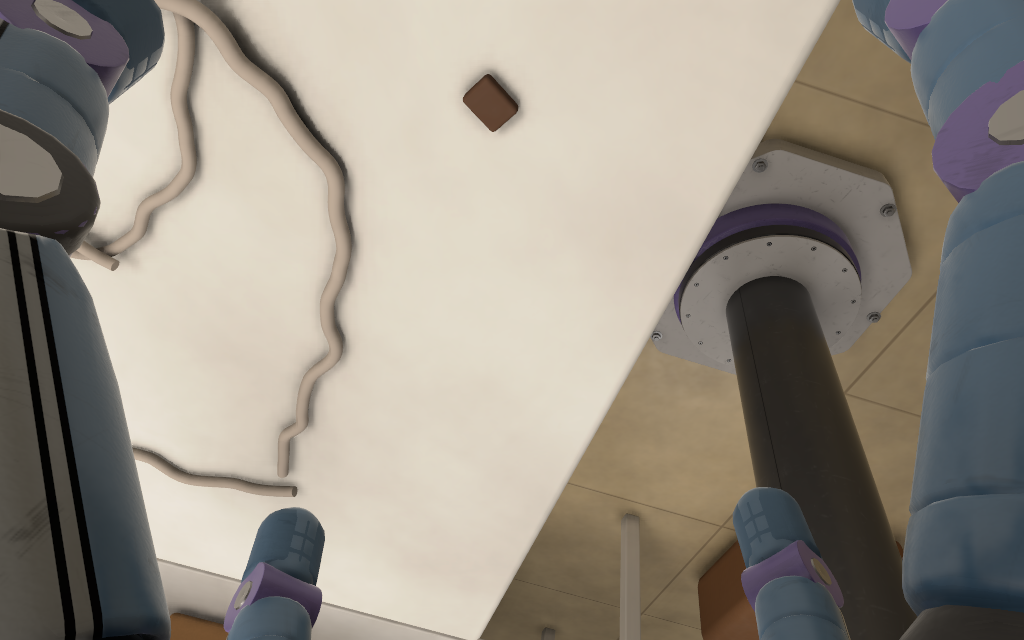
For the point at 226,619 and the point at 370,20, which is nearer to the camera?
the point at 226,619

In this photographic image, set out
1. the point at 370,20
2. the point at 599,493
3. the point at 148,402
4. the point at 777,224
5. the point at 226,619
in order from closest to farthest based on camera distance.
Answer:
the point at 226,619, the point at 370,20, the point at 148,402, the point at 777,224, the point at 599,493

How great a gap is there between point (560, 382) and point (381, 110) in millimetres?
274

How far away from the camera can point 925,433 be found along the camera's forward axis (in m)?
0.06

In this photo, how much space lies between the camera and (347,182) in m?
0.47

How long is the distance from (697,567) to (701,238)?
1831 millimetres

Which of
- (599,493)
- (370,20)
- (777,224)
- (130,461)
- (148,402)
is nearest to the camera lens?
(130,461)

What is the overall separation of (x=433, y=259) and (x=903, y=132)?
0.97 m

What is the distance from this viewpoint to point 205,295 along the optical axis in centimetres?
56.7

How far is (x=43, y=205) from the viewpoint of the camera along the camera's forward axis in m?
0.07

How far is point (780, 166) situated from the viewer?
3.665 ft

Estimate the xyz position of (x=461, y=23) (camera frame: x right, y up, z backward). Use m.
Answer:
(-0.030, 0.179, -0.391)

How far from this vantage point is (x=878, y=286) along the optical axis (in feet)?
4.07

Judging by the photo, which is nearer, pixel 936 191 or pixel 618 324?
pixel 618 324

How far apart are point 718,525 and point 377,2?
1.81m

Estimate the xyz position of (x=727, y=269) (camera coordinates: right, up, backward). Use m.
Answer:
(0.384, 0.090, -1.155)

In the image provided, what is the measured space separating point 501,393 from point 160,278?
1.032 feet

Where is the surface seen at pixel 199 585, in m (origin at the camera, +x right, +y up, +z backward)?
(-0.735, -0.625, -1.523)

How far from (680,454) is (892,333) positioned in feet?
1.94

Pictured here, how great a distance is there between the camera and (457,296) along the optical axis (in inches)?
20.78

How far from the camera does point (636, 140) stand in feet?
1.39

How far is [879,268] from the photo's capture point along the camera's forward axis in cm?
121.7

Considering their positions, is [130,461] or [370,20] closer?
[130,461]
